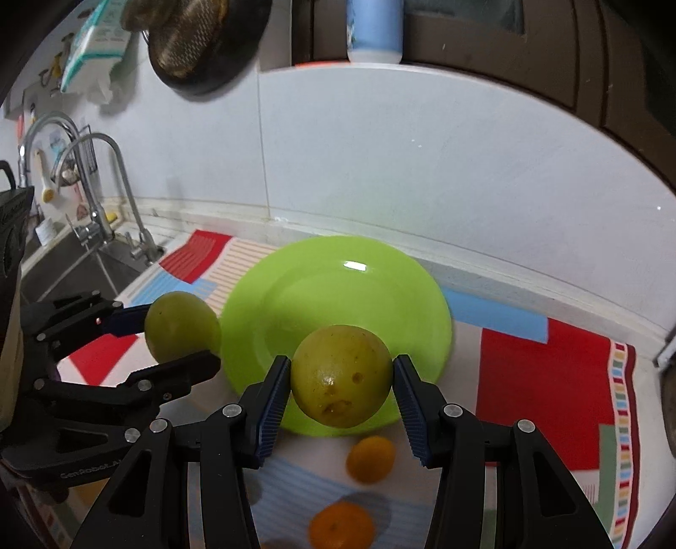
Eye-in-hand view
Relative to the green plate at pixel <315, 283>, the larger yellow-green fruit at pixel <341, 366> is, in the camera's directions, 1.1 inches right, 1.5 inches down and 7.5 inches back.
If the robot picked up the larger yellow-green fruit at pixel <341, 366>, it would carry it to the patchwork cloth at pixel <515, 365> by moving it to the right in the frame.
the larger yellow-green fruit at pixel <341, 366> is the destination; in depth from the camera, the patchwork cloth at pixel <515, 365> goes closer
